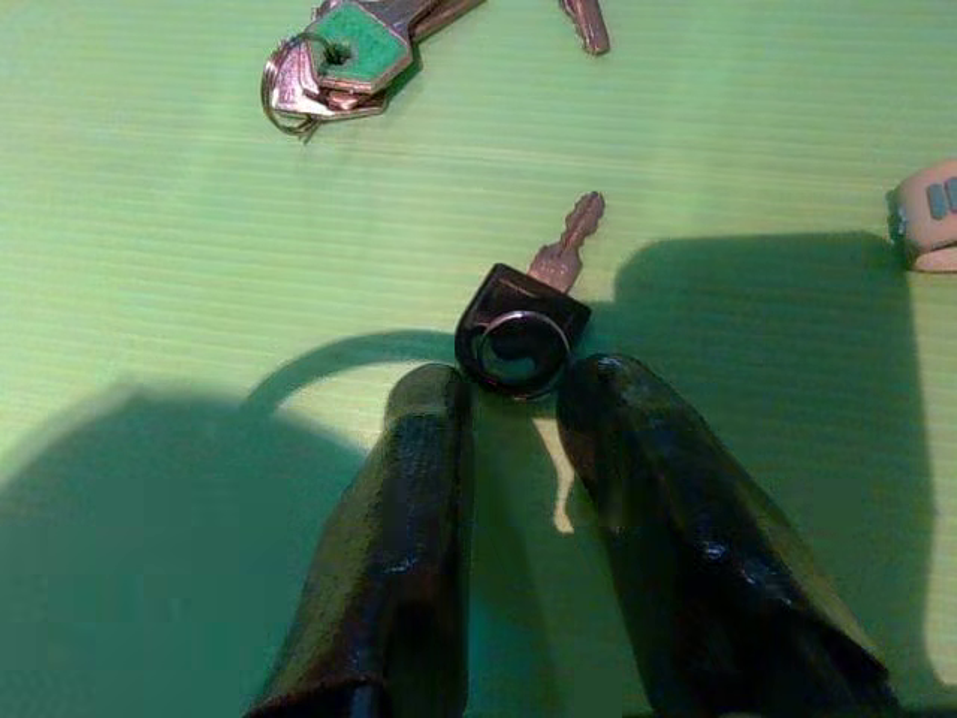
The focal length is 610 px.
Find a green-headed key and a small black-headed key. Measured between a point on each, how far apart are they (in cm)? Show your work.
Green-headed key: pixel (340, 51), depth ≈ 12.0 cm
Small black-headed key: pixel (522, 334), depth ≈ 10.6 cm
Gap across the image ≈ 6.7 cm
Depth gap = 12.0 - 10.6 = 1.4 cm
Distance = √(gap across the image² + depth gap²) = √(6.7² + 1.4²) = 6.8 cm
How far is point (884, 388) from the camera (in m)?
0.098
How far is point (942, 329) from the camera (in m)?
0.099
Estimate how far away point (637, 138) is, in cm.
11.3
